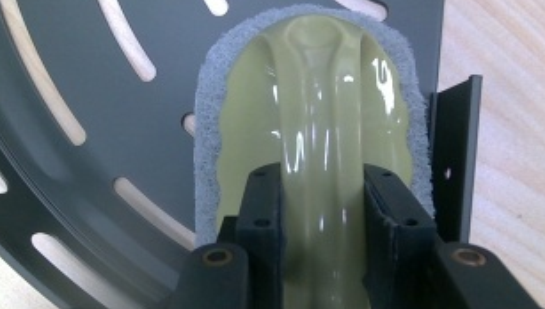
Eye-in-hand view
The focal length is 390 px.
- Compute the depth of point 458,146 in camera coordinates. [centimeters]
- 12.7 cm from the camera.
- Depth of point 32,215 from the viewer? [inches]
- Maybe 6.0 in.
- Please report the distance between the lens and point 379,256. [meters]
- Roughly 0.079 m.
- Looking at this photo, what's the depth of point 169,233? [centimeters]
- About 16.4 cm.
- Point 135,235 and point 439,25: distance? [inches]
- The distance is about 6.0 in.
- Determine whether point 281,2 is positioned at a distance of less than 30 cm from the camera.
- Yes.
